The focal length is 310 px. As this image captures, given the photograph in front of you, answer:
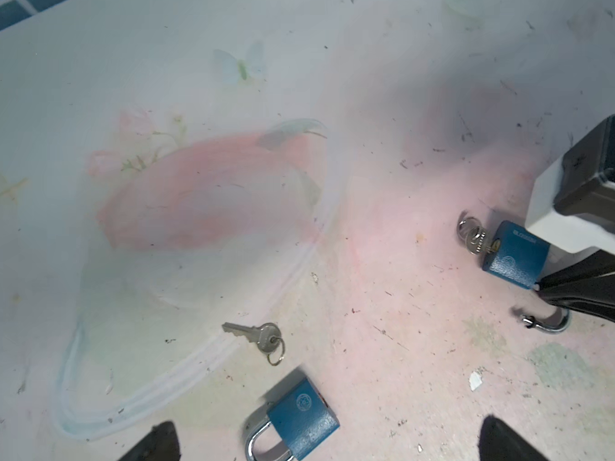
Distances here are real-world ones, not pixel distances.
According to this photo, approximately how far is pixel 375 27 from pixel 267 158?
0.139m

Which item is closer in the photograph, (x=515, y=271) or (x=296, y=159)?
(x=515, y=271)

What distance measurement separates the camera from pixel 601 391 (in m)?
0.204

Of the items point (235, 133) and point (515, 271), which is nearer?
point (515, 271)

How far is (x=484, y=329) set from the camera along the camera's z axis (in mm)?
215

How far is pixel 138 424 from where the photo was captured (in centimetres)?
21.2

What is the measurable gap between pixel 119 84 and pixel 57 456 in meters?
0.258

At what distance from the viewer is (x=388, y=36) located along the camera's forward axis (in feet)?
0.864

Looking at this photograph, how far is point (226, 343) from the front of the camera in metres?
0.221

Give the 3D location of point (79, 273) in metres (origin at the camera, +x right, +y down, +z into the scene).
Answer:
(-0.165, 0.030, 0.235)

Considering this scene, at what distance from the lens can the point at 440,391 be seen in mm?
208

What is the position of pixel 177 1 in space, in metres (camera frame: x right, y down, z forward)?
(-0.105, -0.175, 0.276)

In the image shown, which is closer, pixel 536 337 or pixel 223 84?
pixel 536 337

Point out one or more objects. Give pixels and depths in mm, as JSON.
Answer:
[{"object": "loose key", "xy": [254, 337], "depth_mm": 219}, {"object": "shut padlock", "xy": [295, 423], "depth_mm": 195}]

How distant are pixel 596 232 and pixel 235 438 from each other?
0.234m

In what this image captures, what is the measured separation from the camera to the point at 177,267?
0.233 m

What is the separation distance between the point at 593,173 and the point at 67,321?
0.311 meters

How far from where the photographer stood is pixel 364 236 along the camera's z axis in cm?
23.2
